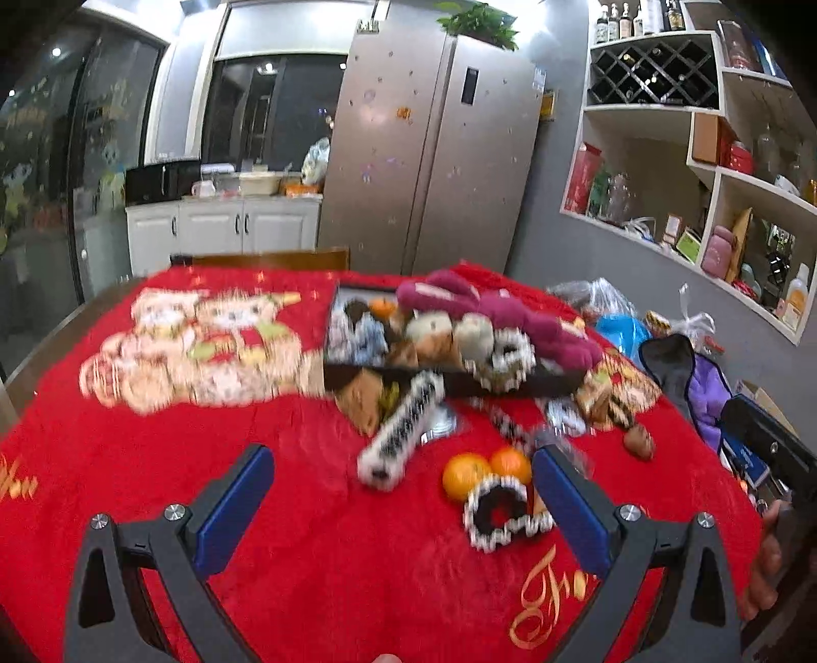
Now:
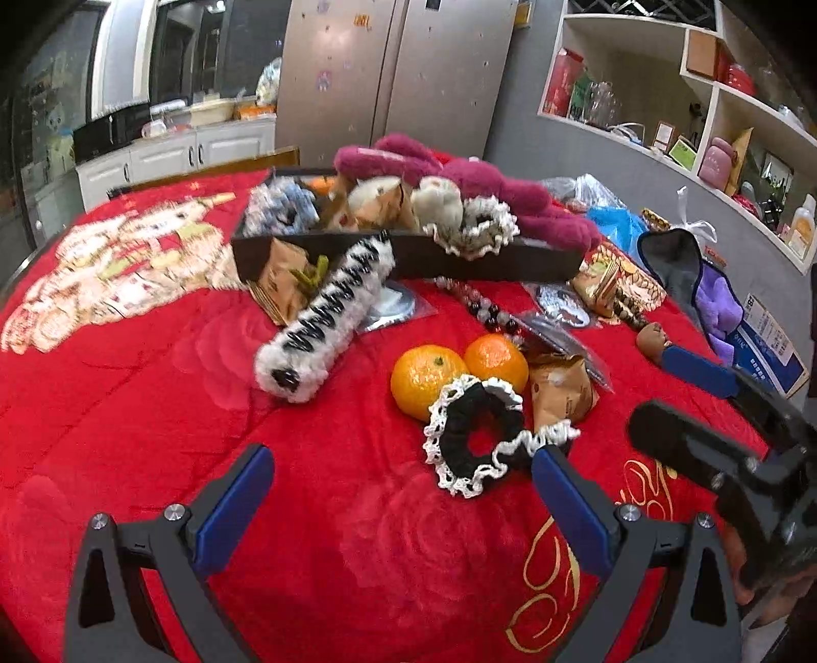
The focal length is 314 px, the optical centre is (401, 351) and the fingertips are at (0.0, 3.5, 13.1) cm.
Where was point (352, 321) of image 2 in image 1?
[416, 435]
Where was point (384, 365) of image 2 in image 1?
[437, 466]
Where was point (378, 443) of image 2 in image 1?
[434, 516]
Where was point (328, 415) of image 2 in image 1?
[402, 499]
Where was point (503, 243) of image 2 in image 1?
[522, 379]
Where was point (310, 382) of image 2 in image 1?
[395, 479]
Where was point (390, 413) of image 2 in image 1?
[441, 498]
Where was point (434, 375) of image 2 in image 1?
[472, 476]
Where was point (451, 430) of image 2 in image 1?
[480, 510]
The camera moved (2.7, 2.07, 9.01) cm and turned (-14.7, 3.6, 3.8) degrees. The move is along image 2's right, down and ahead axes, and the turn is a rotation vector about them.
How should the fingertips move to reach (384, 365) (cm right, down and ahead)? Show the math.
Match in image 1: (437, 466)
Lens distortion: too large to triangulate
Depth ~ 17.6 cm
Right of the camera = (x - centre x) * depth / focal length = (384 - 401) * 17.6 / 314 = -1.0 cm
Down from the camera = (y - centre y) * depth / focal length = (365 - 351) * 17.6 / 314 = 0.8 cm
From the fingertips = (right, down, depth) - fingertips = (-1.0, 0.8, 17.6) - (0.0, 3.5, 13.1) = (-1.0, -2.7, 4.5) cm
Is that point where the fingertips would close? no
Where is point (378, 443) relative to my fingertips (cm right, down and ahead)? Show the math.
Match in image 1: (434, 516)
Lens distortion: too large to triangulate
Depth ~ 14.0 cm
Right of the camera = (x - centre x) * depth / focal length = (378 - 401) * 14.0 / 314 = -1.0 cm
Down from the camera = (y - centre y) * depth / focal length = (443 - 351) * 14.0 / 314 = 4.1 cm
From the fingertips = (right, down, depth) - fingertips = (-1.0, 4.1, 14.0) - (0.0, 3.5, 13.1) = (-1.0, 0.6, 0.9) cm
Is that point where the fingertips would close? maybe
